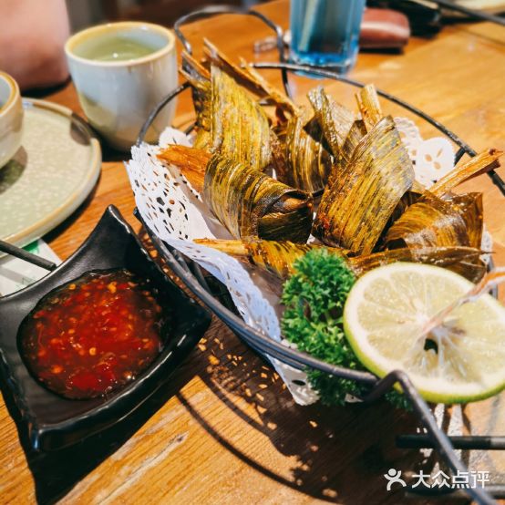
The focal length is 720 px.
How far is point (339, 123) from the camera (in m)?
0.375
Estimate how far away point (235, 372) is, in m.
0.330
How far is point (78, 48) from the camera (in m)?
0.434
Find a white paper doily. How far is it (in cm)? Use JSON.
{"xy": [199, 221], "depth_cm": 35.5}
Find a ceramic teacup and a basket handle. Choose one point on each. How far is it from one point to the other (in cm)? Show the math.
Ceramic teacup: at (123, 77), depth ≈ 41.0 cm
Basket handle: at (228, 10), depth ≈ 48.0 cm
Difference in the image plane ≈ 8.5 cm
Depth difference = 48.0 − 41.0 = 7.0 cm
Distance = √(difference in the image plane² + depth difference²) = √(8.5² + 7.0²) = 11.0 cm
